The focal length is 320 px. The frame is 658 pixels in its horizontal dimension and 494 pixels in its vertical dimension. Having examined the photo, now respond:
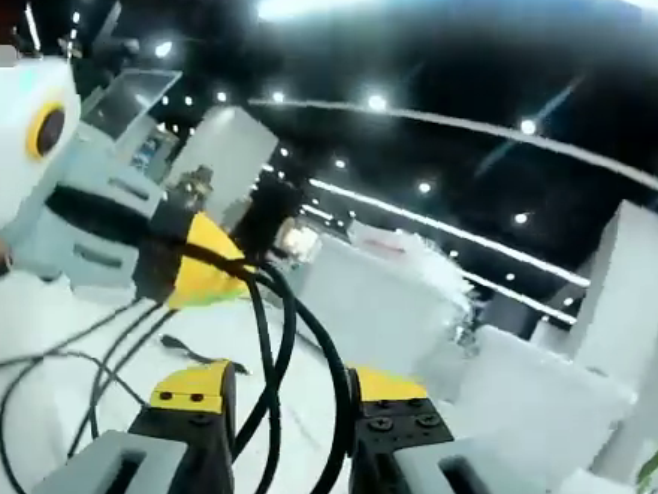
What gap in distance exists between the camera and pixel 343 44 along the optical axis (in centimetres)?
271.2

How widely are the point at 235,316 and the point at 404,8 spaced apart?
257.0 centimetres

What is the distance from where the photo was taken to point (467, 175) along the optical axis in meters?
3.83

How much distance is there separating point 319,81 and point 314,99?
37.2 centimetres

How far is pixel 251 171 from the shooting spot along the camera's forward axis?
16.504 feet

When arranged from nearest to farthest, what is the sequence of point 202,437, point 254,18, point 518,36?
point 202,437
point 254,18
point 518,36

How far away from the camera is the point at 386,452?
58 mm

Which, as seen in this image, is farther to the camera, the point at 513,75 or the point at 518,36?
the point at 513,75

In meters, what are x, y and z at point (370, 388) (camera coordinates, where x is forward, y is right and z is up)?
(0.086, 0.013, -0.042)

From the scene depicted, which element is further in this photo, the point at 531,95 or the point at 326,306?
the point at 531,95

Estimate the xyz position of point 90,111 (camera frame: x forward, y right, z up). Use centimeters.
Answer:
(66.1, -69.0, 38.0)

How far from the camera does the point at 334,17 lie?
239.4cm

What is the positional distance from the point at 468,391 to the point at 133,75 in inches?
45.53

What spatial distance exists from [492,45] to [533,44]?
35.5 cm

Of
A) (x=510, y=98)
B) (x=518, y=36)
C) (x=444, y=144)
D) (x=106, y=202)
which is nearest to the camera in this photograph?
(x=106, y=202)

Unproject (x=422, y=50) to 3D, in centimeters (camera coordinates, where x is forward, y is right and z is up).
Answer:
(231.0, 87.2, 169.7)

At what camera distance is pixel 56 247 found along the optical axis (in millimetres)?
104

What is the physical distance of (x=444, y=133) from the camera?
3367mm

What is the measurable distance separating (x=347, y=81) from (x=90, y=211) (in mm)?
3649

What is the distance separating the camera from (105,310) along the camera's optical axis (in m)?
0.33

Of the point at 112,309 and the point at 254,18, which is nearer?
the point at 112,309

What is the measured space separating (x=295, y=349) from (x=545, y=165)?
134.25 inches

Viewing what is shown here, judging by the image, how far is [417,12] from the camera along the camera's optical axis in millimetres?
1946
